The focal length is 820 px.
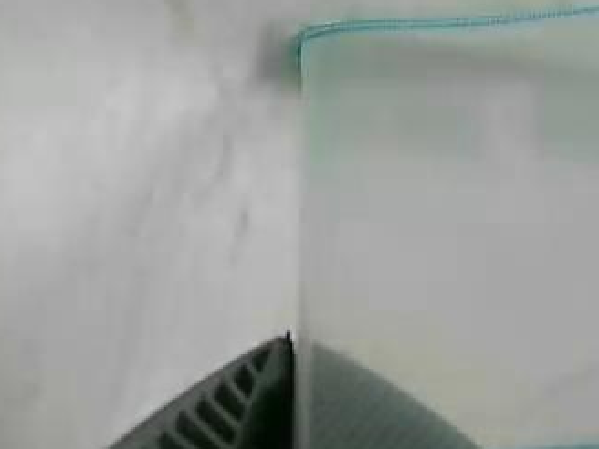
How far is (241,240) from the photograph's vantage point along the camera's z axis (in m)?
0.26

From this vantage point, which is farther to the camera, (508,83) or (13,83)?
(13,83)

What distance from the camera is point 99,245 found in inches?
10.44

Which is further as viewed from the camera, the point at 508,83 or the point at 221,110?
the point at 221,110

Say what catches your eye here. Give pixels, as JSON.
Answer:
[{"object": "translucent pouch", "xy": [576, 230]}]

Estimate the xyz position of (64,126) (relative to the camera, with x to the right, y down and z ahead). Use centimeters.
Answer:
(-7.3, -3.1, 26.1)

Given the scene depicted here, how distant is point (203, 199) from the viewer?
0.861 ft

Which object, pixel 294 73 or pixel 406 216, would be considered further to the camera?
pixel 294 73

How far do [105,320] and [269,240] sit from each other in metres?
0.06

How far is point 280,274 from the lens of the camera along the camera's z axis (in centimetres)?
26.5

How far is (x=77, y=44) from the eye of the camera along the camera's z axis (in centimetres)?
25.7

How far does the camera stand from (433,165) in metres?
0.19

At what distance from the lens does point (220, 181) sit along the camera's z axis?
0.858ft

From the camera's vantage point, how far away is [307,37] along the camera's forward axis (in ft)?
0.84

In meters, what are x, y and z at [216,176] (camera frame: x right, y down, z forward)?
(-0.026, -0.015, 0.261)

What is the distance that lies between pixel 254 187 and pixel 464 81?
90mm

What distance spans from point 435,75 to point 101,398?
0.506ft
